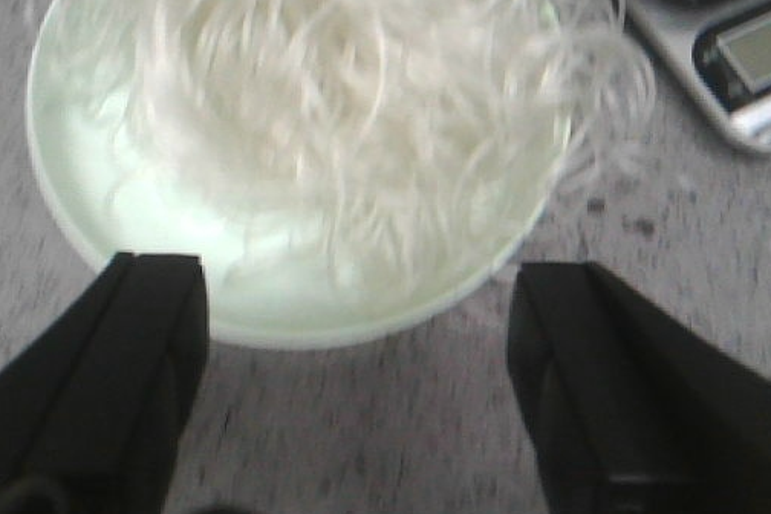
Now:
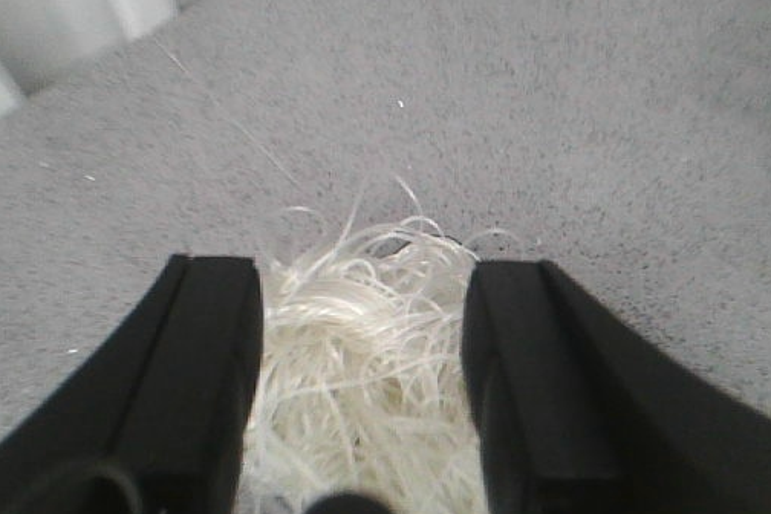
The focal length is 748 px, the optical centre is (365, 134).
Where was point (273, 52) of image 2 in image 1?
out of view
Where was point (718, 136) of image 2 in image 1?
out of view
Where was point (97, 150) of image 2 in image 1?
out of view
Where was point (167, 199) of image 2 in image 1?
out of view
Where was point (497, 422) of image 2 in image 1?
on the gripper
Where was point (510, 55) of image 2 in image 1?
out of view
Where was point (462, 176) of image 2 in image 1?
out of view
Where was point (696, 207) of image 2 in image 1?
out of view
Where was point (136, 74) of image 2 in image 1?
out of view
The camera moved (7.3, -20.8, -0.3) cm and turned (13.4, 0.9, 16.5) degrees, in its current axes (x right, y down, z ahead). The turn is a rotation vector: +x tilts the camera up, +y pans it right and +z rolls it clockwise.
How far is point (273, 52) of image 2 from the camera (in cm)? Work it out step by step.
In image 1: out of view, so can't triangulate
Depth ≈ 55.3 cm
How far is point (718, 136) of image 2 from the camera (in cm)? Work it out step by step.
In image 1: out of view, so can't triangulate
Depth ≈ 46.2 cm
